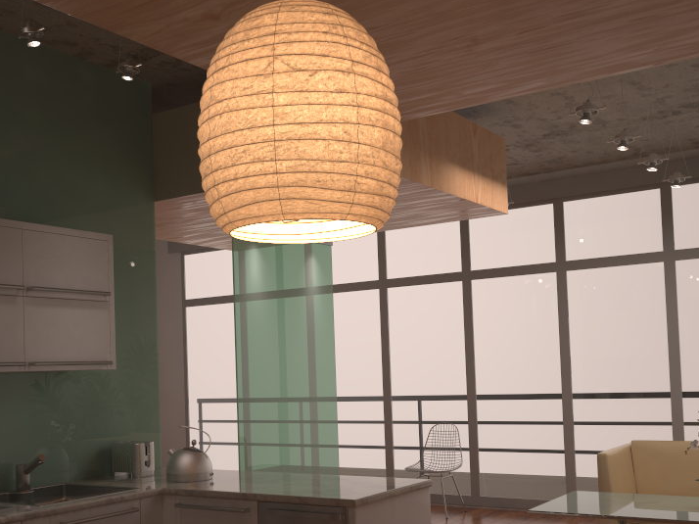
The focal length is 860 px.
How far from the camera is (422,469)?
9290 mm

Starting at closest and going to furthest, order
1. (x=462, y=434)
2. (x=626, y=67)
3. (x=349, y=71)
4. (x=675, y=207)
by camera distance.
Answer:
(x=349, y=71)
(x=626, y=67)
(x=675, y=207)
(x=462, y=434)

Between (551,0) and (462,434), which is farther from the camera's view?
(462,434)

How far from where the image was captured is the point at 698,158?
8071mm

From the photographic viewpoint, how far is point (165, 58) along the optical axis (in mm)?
5300

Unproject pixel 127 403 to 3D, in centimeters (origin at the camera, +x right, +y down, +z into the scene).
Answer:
(-137, 87, 523)

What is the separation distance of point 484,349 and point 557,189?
178 cm

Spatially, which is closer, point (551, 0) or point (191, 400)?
point (551, 0)

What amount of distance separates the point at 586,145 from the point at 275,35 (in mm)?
6629

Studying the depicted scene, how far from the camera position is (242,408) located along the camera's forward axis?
6212 mm

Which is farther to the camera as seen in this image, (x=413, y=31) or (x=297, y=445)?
(x=297, y=445)

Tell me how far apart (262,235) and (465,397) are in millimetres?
7489

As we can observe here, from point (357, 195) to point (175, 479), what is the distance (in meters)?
3.44

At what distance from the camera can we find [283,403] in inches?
261

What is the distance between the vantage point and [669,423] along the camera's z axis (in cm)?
800

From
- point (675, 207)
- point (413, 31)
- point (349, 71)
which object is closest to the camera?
point (349, 71)

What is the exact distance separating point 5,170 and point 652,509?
4.28 m

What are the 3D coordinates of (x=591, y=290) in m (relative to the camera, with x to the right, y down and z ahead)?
(2.36, 0.28, 8.51)

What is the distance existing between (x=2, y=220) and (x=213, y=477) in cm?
181

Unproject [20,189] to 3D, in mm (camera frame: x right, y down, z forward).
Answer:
(-1815, -397, 4752)

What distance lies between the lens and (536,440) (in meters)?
8.65

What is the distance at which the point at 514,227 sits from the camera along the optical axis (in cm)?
899

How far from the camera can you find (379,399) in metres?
9.66
